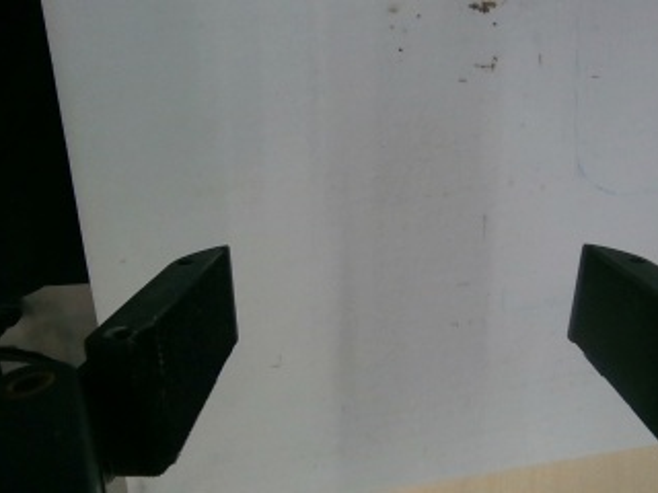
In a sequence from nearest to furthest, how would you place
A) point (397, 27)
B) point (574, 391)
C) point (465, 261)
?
1. point (397, 27)
2. point (465, 261)
3. point (574, 391)

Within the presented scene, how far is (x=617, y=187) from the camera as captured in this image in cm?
28.3

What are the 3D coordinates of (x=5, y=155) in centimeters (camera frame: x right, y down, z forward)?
(-22.0, -6.2, 32.0)

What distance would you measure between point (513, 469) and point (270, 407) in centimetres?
18.4

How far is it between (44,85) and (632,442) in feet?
1.60

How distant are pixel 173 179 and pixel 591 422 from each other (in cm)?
33.2

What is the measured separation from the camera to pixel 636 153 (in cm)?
28.0

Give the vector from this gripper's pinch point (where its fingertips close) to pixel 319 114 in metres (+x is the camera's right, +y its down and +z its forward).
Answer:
(-0.022, -0.083, 0.147)

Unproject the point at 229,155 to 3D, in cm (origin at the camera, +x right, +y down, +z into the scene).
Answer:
(-5.6, -5.2, 25.8)

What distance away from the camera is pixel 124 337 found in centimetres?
6.9

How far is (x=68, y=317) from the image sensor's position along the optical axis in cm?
91.0

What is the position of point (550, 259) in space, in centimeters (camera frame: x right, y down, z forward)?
(14.8, 0.9, 28.8)

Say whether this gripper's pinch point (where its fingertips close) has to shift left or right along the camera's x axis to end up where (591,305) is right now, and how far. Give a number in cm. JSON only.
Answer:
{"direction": "right", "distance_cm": 3.8}

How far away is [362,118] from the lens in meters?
0.26

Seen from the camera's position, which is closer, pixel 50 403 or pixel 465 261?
pixel 50 403

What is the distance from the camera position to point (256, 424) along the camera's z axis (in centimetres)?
29.1

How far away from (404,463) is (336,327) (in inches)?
4.43

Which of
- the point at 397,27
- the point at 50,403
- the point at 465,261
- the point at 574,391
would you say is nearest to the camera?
the point at 50,403

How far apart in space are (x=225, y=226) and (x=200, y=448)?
144 millimetres

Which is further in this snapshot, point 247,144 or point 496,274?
point 496,274

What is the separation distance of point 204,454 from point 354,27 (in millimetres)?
277

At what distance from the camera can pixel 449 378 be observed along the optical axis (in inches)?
11.72

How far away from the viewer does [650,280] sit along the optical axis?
0.08 meters

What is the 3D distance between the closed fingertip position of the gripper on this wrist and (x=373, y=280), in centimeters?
16.9

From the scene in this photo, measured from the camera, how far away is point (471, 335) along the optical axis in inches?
11.54

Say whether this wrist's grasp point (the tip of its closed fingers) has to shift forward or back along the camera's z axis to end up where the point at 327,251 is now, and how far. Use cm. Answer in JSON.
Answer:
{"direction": "forward", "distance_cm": 16.2}
